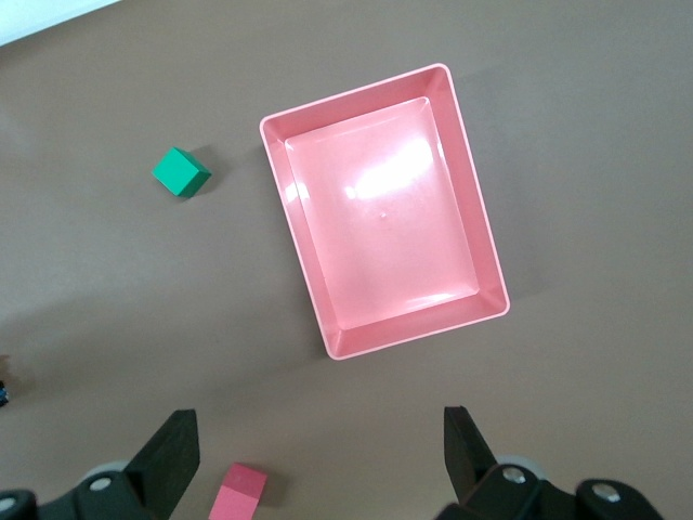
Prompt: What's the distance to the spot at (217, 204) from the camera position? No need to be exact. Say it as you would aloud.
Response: sixty-two centimetres

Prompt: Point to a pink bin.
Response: (384, 256)

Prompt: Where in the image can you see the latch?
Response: not visible

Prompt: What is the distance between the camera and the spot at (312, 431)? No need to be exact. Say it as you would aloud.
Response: sixty-six centimetres

